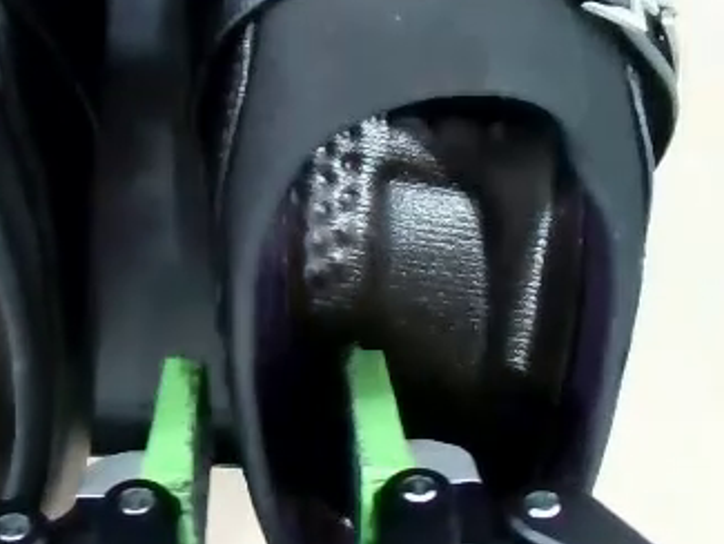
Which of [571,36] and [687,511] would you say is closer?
[571,36]

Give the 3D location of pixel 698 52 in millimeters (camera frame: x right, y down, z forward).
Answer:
(132, -80, 285)

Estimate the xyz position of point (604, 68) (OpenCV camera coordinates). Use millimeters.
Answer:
(34, -27, 106)

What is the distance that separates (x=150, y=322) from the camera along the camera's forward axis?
0.634 feet

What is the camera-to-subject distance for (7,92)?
0.10 meters

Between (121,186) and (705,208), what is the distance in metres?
0.22

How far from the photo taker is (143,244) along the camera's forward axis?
0.612 feet

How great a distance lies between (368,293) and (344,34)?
61 mm

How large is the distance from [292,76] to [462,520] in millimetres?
63

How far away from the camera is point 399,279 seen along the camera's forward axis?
149 mm

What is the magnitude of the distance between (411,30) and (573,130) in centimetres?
2.5

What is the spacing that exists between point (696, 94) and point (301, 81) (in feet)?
0.78

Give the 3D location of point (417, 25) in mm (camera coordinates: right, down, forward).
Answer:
(7, -30, 97)

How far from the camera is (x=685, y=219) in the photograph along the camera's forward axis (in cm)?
29.2

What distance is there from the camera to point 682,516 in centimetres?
31.0

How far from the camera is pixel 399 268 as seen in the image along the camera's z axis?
5.84 inches

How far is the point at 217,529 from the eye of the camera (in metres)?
0.28

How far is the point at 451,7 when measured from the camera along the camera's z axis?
0.10 metres

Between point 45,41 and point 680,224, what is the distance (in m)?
0.25
